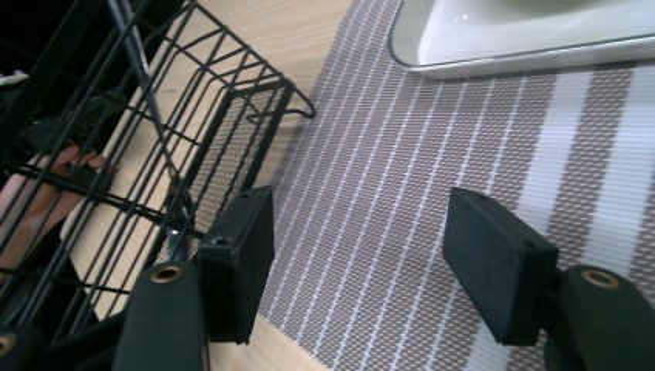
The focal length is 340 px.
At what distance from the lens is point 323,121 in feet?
0.710

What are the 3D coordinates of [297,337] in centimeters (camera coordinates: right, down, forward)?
(-1.4, 7.4, 16.3)

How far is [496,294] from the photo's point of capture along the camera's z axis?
0.075 meters

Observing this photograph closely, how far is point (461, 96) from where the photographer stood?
15.7 centimetres

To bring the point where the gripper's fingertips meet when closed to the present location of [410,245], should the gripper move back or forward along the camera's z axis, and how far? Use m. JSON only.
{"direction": "forward", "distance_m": 0.032}

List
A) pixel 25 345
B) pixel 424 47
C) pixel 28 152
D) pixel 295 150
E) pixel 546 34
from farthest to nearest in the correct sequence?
pixel 28 152 → pixel 295 150 → pixel 424 47 → pixel 546 34 → pixel 25 345

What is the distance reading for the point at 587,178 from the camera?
0.112 m

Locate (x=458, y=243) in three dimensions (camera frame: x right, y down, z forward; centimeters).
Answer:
(3.6, 1.6, 9.2)

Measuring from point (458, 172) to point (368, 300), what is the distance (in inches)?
2.66

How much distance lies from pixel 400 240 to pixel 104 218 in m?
0.423

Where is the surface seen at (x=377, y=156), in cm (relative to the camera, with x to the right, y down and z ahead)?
(2.7, -1.6, 17.5)

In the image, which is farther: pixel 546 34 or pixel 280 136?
pixel 280 136

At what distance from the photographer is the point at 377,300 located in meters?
0.144

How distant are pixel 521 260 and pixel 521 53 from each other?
9.6 cm

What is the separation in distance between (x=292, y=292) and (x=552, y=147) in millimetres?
134

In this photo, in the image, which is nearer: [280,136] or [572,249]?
[572,249]

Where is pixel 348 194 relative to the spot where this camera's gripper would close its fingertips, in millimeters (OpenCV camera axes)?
(3, -4, 66)

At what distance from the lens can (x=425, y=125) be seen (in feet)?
0.535

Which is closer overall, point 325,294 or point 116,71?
point 325,294

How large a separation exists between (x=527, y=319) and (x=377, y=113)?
13.6cm

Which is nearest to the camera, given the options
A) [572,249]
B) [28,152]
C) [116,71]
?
[572,249]

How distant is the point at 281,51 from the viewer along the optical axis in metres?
0.294

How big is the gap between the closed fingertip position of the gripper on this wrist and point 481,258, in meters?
0.044

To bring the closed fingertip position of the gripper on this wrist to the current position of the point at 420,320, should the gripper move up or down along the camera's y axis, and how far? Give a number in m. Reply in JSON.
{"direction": "down", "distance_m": 0.044}

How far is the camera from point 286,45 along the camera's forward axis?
292 mm

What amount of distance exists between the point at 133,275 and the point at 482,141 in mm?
311

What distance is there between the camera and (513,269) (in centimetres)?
6.9
